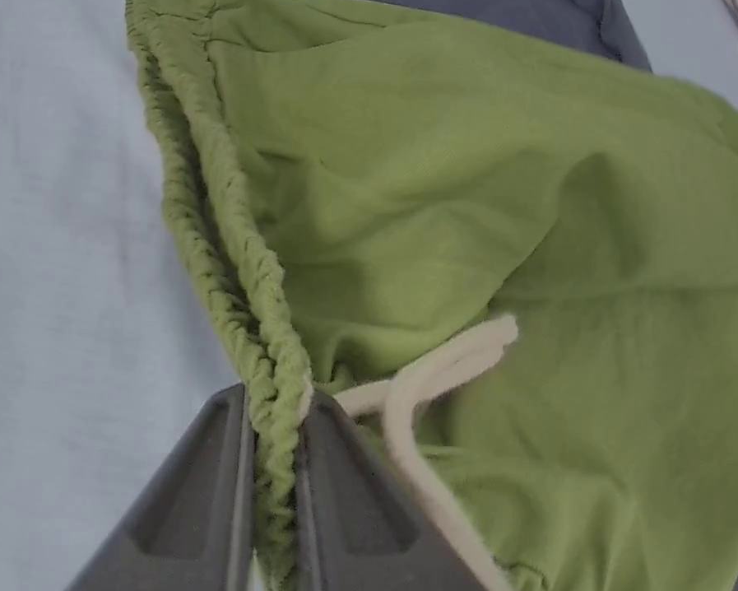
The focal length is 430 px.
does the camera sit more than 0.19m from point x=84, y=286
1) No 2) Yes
1

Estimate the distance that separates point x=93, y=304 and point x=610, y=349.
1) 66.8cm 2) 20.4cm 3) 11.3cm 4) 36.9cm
2

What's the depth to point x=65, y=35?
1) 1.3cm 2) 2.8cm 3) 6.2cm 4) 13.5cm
4

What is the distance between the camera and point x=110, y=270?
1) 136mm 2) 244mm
1

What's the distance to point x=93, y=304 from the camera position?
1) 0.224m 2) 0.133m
2

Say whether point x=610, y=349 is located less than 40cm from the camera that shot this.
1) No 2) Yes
2

